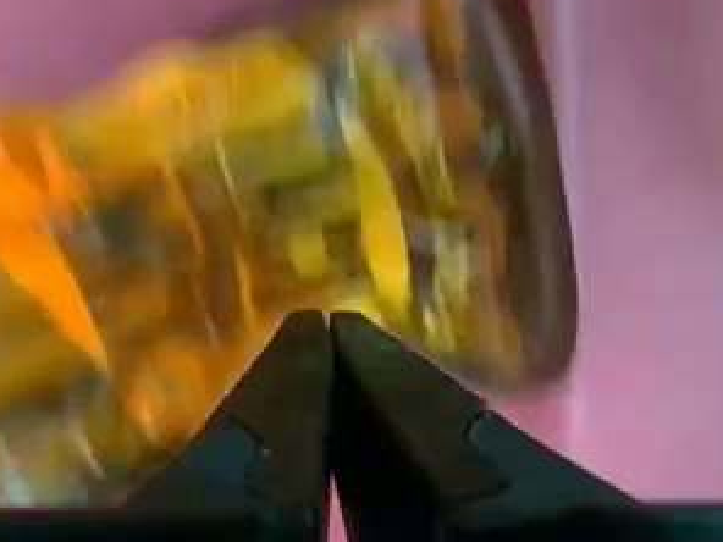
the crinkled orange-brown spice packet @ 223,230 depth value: 14 cm.
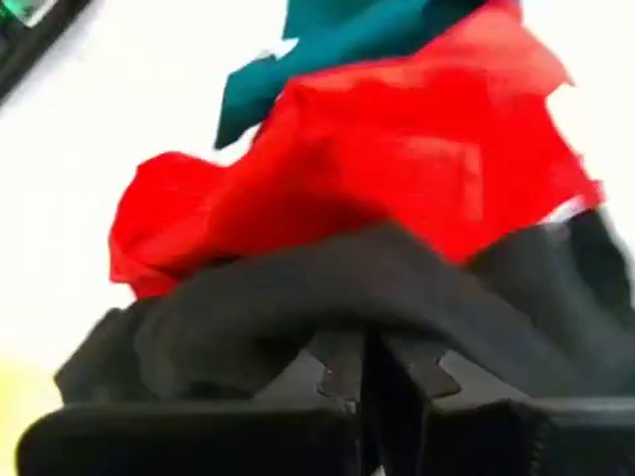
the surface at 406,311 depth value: 8 cm.
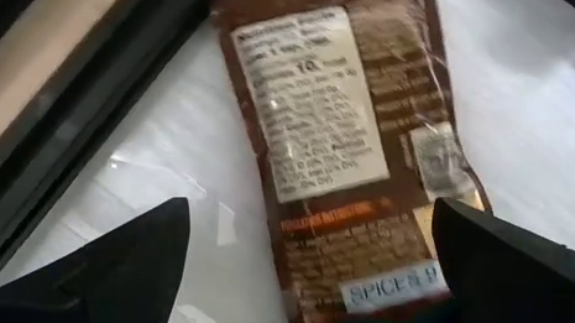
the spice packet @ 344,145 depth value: 14 cm.
